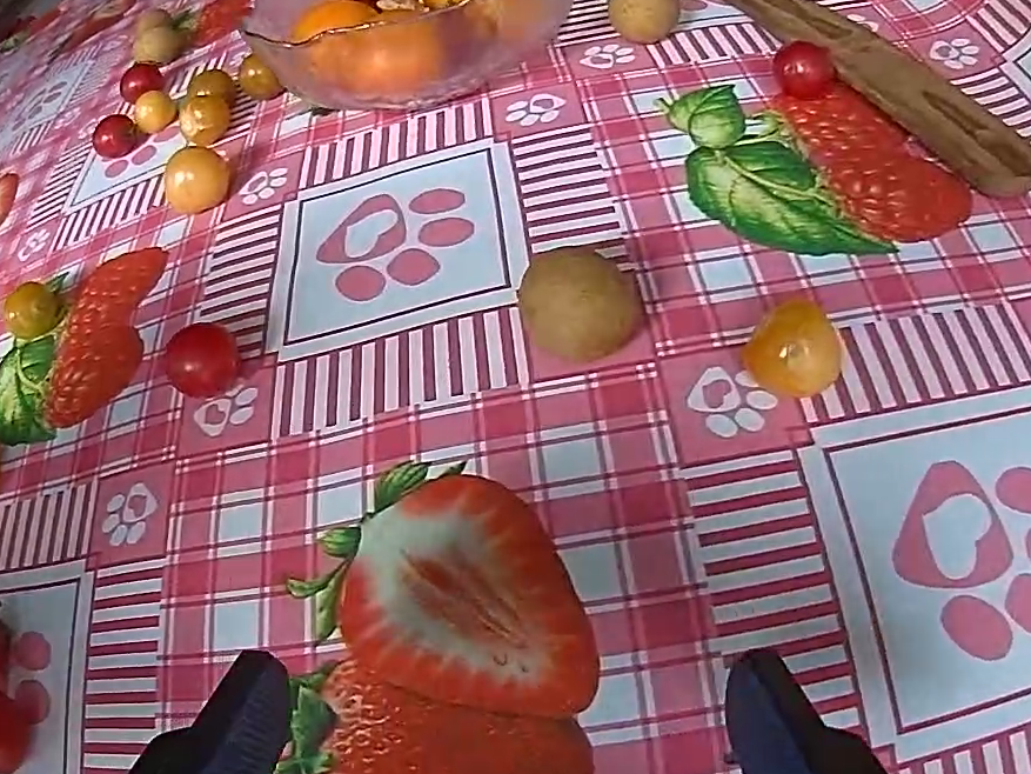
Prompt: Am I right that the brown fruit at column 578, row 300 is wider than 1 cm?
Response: yes

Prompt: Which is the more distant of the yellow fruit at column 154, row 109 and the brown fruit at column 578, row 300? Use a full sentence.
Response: Depth comparison of the yellow fruit at column 154, row 109 and the brown fruit at column 578, row 300: the farther is the yellow fruit.

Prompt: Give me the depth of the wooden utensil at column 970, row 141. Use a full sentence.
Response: The estimated depth of the wooden utensil at column 970, row 141 from the camera is 16.3 cm.

